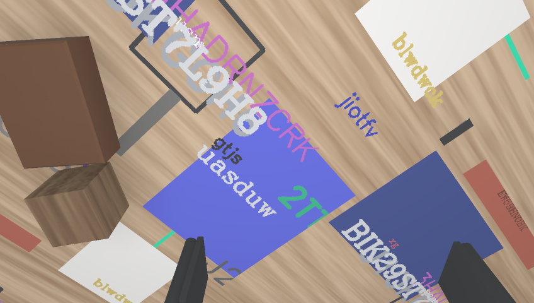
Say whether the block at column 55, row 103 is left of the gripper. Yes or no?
yes
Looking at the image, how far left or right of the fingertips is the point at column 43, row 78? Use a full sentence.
In the left-right direction, the point at column 43, row 78 is displaced from the claw by 128 millimeters to the left.
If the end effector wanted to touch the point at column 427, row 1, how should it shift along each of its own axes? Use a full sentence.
My fingers reach the point at column 427, row 1 once I move 57 millimeters to the right, 88 millimeters up and 86 millimeters forward.
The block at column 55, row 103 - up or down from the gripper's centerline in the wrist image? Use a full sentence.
Seen from the hand camera, aiming at the block at column 55, row 103 calls for a shift up.
